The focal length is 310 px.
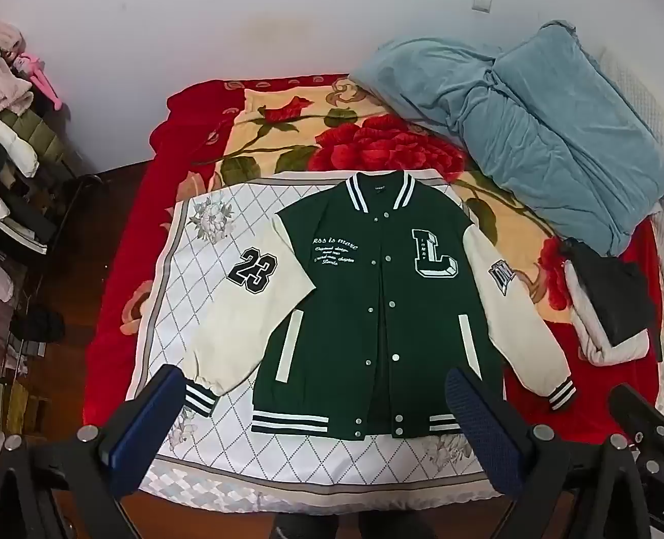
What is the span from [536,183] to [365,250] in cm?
56.0

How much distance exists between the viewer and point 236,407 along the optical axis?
585mm

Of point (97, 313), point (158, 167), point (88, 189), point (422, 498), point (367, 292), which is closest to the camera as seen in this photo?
point (422, 498)

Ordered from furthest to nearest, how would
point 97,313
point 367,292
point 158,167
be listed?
point 97,313
point 158,167
point 367,292

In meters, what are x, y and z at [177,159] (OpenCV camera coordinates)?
(-0.521, -0.378, 0.926)

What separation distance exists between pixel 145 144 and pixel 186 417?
1.503 metres

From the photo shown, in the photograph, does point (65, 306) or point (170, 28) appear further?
point (65, 306)

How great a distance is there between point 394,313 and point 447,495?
41.2cm

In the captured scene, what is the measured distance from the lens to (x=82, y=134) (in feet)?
3.982

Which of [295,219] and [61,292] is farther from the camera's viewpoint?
[61,292]

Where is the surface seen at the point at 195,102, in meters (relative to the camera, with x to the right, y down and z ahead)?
(-0.552, -0.698, 1.070)

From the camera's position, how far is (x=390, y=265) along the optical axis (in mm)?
707

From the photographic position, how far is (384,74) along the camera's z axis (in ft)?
2.811

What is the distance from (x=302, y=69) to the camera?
113.9cm

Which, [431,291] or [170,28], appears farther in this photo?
[170,28]

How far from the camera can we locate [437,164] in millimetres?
892

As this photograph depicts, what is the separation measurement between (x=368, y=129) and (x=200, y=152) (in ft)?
1.876

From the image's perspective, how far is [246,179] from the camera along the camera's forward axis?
88.0 cm

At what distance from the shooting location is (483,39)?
3.037ft

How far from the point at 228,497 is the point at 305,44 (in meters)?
1.489

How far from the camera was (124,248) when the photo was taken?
0.765m

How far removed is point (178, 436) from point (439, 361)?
1.864ft

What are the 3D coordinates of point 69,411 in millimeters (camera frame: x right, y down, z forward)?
(-1235, 677, 967)
